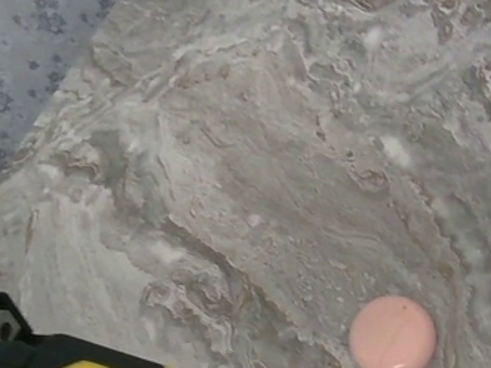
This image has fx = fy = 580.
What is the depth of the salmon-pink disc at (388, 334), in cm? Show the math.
Physical size ≈ 4.7 cm
Endpoints: (363, 309), (421, 367)
Apparent size = √((421 - 363)² + (367 - 309)²) = 82 px
Depth = focal length × physical size / apparent size = 580 × 4.7 / 82 = 33.2 cm
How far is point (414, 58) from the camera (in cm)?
42.6
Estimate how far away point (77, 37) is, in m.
0.73
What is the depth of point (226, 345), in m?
0.41
